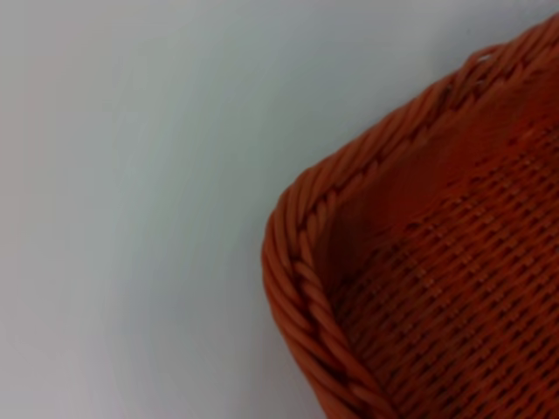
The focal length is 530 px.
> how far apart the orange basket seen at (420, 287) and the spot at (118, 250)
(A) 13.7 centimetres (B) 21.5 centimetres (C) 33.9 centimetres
(A)
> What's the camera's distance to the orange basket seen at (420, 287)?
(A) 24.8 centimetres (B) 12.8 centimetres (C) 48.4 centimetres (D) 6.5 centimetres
(A)
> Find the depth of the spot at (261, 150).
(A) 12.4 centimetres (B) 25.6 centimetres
(B)
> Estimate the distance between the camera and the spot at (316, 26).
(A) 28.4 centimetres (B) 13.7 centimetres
(A)
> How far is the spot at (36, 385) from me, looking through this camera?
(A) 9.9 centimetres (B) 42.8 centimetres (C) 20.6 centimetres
(C)
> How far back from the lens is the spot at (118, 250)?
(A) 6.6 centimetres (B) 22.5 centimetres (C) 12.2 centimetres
(B)
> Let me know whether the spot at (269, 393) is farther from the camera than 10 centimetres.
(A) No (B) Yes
(B)
